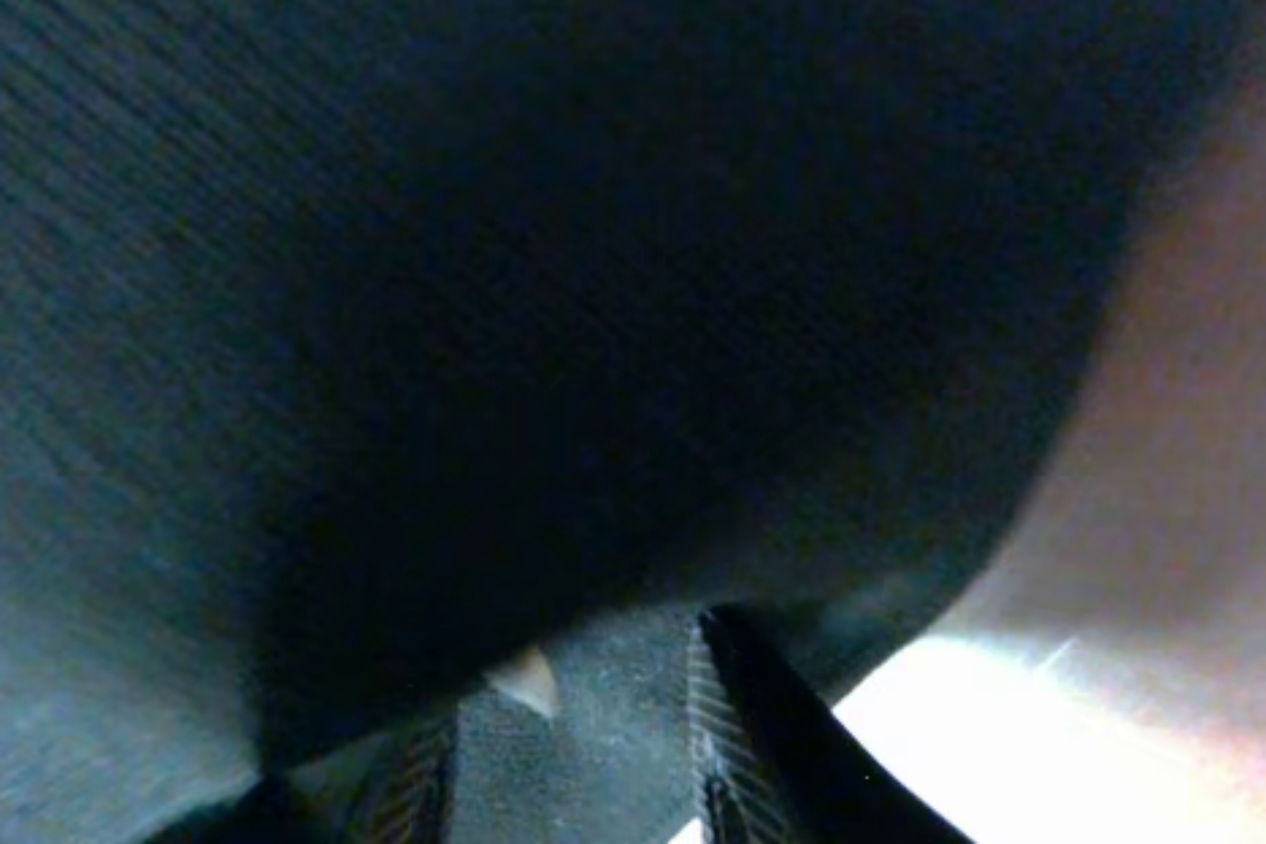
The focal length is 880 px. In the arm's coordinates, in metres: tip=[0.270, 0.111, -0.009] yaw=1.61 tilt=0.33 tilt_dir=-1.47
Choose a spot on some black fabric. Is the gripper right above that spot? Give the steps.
Black fabric: at (409, 266)
Spot straight below the gripper: (584, 648)
Offset right in the picture ≈ -0.015 m
Offset up in the picture ≈ 0.045 m
Picture right, in the arm's axes = (cos(yaw), sin(yaw)) = (cos(1.61), sin(1.61)) = (-0.039, 0.999)
Picture up, in the arm's axes = (-sin(yaw), cos(yaw)) = (-0.999, -0.039)
Move = offset right × picture right + offset up × picture up = -0.015 × (-0.039, 0.999) + 0.045 × (-0.999, -0.039) = (-0.044, -0.017) m
New position = tip + move = (0.270, 0.111) + (-0.044, -0.017) = (0.226, 0.094) m
Distance to move = √((-0.044)² + (-0.017)²) = 0.047 m
Lined up (within 0.02 m)? 0.047 ≥ 0.02, so no
